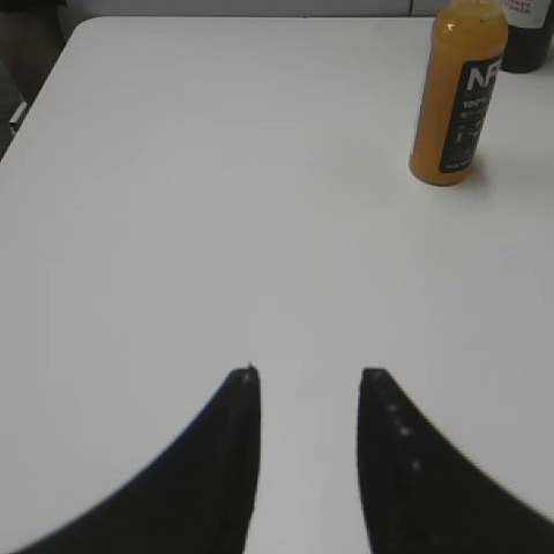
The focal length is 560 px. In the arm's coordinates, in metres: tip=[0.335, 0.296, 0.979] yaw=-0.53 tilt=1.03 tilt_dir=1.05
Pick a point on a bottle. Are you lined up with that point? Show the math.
Bottle: pixel (471, 29)
Spot straight below the gripper: below the image
Offset right in the image: about 0.095 m
Offset up in the image: about 0.265 m
Image right, in the arm's axes = (cos(yaw), sin(yaw)) = (cos(-0.53), sin(-0.53)) = (0.863, -0.506)
Image up, in the arm's axes = (-sin(yaw), cos(yaw)) = (0.506, 0.863)
Move = offset right * image right + offset up * image up = 0.095 * (0.863, -0.506) + 0.265 * (0.506, 0.863) = (0.216, 0.181) m
Goal = tip + move = (0.335, 0.296) + (0.216, 0.181) = (0.551, 0.477) m
Length of the move = sqrt(0.216^2 + 0.181^2) = 0.282 m
Lined up (within 0.02 m)? 0.282 >= 0.02, so no
